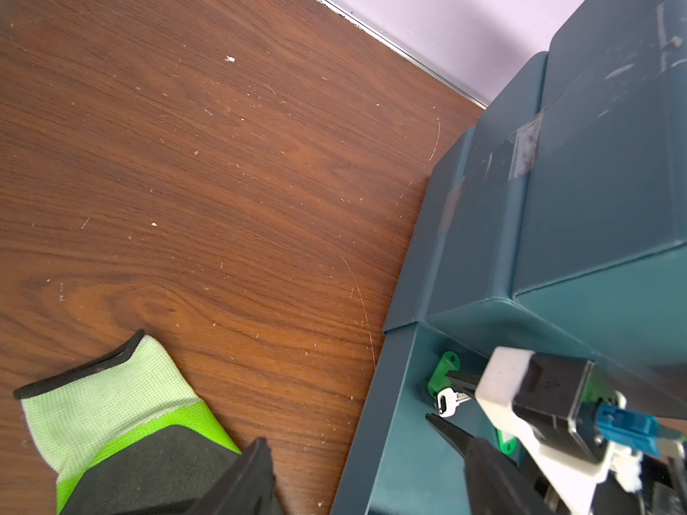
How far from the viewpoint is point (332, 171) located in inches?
12.34

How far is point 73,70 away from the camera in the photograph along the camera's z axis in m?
0.27

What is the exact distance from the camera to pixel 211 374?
0.729 feet

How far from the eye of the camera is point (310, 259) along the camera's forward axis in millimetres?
275

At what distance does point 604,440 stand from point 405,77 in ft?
1.35

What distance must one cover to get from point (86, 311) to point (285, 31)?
12.81 inches

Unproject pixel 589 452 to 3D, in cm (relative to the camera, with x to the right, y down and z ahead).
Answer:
(10.4, 7.6, 10.7)

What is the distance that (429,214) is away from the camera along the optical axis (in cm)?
28.7

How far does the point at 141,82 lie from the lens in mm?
279

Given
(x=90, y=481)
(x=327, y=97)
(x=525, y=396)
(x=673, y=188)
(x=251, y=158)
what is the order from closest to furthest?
(x=673, y=188) → (x=525, y=396) → (x=90, y=481) → (x=251, y=158) → (x=327, y=97)

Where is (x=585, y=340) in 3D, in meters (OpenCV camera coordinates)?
(0.139, 0.044, 0.151)

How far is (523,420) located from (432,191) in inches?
9.27

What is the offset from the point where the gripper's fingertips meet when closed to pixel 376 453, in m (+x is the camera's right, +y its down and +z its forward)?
(0.015, 0.069, 0.098)

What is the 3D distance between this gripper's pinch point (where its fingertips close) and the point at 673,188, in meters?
0.14

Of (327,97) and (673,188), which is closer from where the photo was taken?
(673,188)

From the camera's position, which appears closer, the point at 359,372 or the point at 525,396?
the point at 525,396

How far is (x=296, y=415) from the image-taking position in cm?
22.9

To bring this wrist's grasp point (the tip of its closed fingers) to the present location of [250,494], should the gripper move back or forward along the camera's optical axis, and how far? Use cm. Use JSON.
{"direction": "back", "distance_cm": 1.9}

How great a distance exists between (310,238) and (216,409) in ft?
0.50

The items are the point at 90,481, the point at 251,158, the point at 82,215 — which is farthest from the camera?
the point at 251,158

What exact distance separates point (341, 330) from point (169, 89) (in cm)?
25.6

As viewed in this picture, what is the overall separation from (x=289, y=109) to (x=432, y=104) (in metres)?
0.20

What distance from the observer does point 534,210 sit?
6.16 inches

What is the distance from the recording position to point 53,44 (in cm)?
26.7

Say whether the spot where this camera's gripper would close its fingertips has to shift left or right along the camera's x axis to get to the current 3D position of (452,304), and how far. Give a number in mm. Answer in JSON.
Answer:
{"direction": "right", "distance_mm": 65}

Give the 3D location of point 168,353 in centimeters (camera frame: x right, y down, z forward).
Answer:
(-12.6, 6.7, 21.9)
